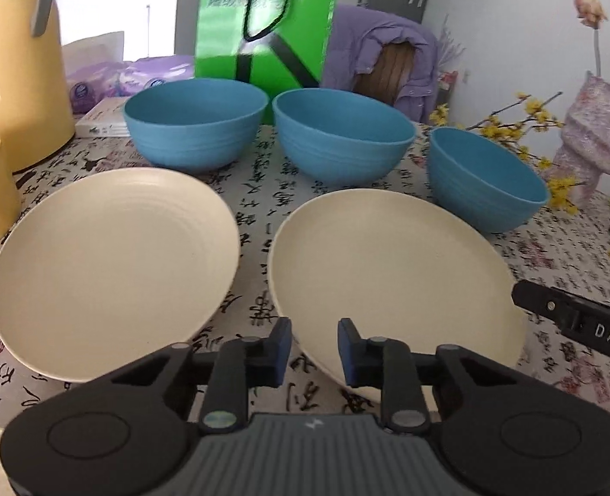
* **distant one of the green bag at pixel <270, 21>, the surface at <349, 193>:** the green bag at pixel <270, 21>
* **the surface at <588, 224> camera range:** 40.7 cm
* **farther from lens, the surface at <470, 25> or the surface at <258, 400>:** the surface at <470, 25>
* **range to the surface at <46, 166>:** 29.3 cm
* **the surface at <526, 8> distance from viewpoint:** 90.9 cm
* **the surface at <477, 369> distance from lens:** 7.8 cm
